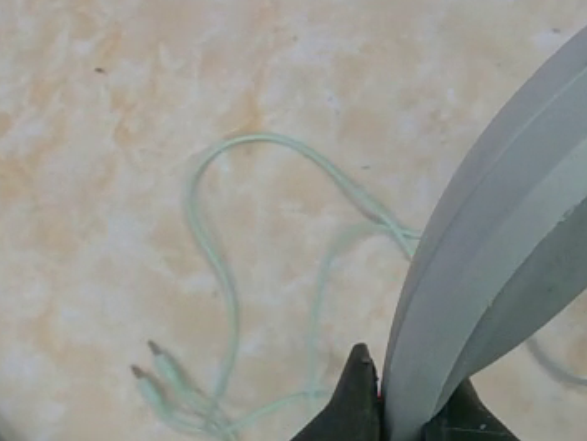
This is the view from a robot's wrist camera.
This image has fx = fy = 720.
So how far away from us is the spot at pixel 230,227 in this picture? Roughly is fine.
20 in
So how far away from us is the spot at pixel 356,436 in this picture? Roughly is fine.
3 in
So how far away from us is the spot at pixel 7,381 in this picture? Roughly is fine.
20 in
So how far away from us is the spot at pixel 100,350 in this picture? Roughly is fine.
20 in
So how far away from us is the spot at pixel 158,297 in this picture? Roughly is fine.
20 in
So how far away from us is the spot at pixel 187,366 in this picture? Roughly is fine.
19 in
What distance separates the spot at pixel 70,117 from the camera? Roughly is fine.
22 in
